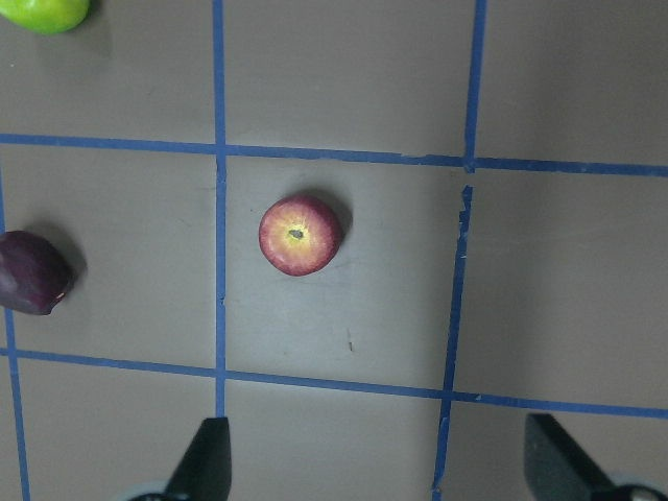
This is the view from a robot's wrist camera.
Nudging the green apple located at [43, 16] so it sits nearer the image's vertical centre line means moving it which way, left or right?
Answer: right
If this photo were printed on thin paper and viewed from the back against a light, which side would the green apple located at [43, 16] be on, left or right?
Answer: right
